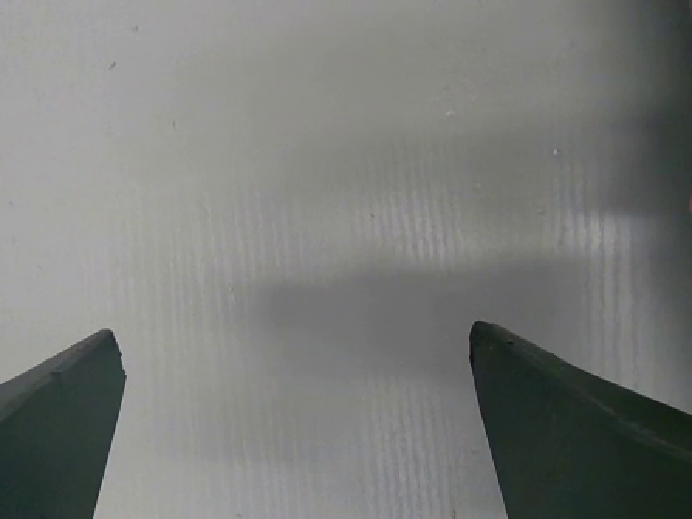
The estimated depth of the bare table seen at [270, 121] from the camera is 21.6 cm.
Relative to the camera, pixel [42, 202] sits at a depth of 24.0 cm.
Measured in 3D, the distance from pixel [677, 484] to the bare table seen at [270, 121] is 17.5 cm.
